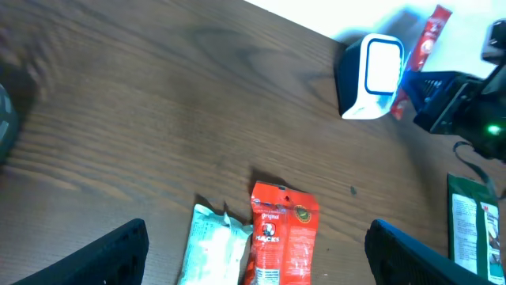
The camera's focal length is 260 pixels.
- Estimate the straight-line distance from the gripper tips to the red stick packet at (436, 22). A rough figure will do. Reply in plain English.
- Distance from the fingertips to the red stick packet at (436, 22): 38 cm.
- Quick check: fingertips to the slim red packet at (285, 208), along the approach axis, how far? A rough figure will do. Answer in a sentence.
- Along where the gripper points, the separation between its tips and the slim red packet at (285, 208) is 21 cm.
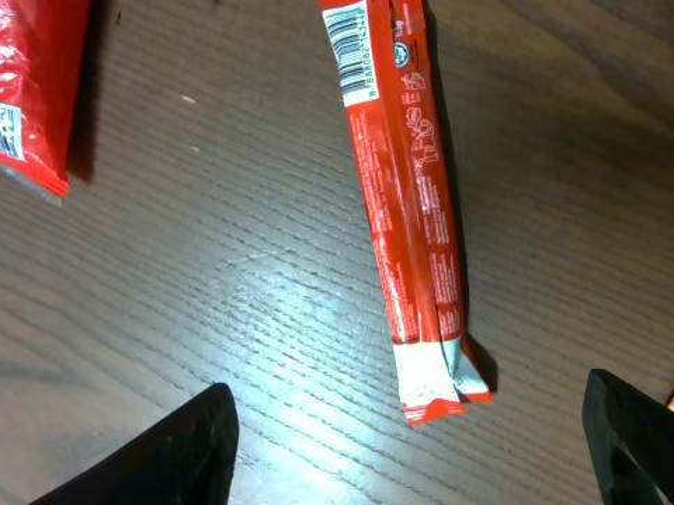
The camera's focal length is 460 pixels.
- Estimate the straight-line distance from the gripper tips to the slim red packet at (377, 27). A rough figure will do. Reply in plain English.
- Distance from the fingertips to the slim red packet at (377, 27): 11 cm.
